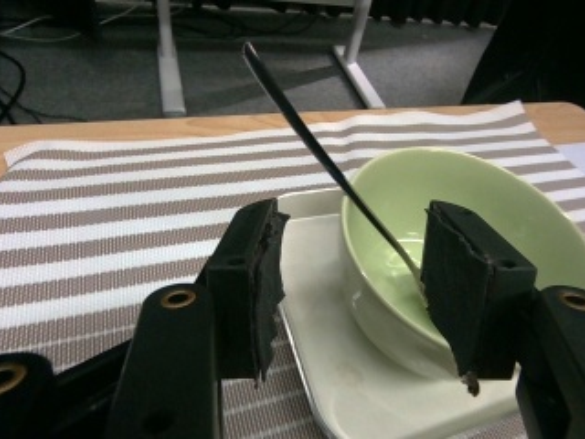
[INFO] farther from viewpoint pixel (95, 231) vs pixel (214, 28): pixel (214, 28)
[INFO] the bowl near (498, 209) distance to camera (cm): 21.3
[INFO] camera range to pixel (223, 191) (cm): 26.3
[INFO] camera range to pixel (333, 90) (cm): 153.0
[INFO] pixel (143, 110) depth from viewpoint (cm): 130.9
[INFO] camera depth of pixel (357, 419) (cm): 17.8
